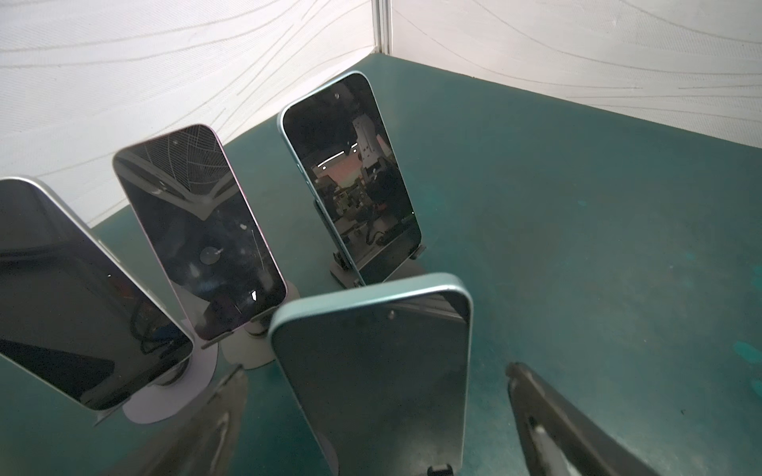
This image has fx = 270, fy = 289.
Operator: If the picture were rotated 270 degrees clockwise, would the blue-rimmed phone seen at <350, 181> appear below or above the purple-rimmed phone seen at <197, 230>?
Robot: above
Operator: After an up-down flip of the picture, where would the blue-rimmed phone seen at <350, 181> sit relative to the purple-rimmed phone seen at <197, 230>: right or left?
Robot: right
